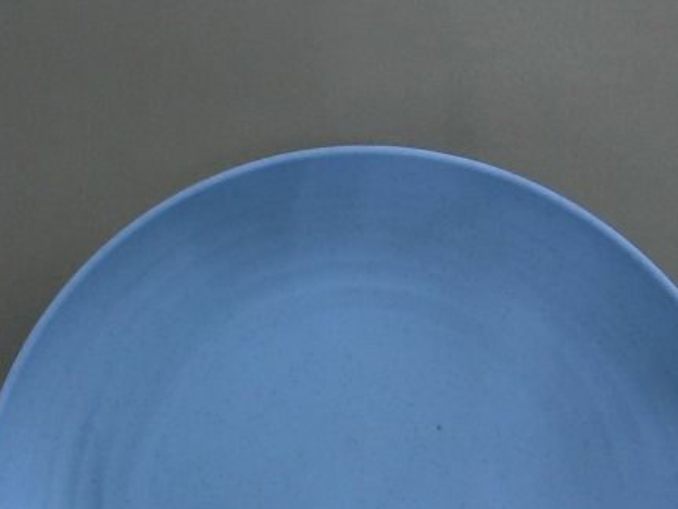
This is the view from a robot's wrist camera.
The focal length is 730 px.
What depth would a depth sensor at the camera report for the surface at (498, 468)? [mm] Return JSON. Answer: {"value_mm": 227}
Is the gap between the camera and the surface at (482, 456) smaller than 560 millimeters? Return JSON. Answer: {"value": true}
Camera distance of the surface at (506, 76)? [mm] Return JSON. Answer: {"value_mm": 246}
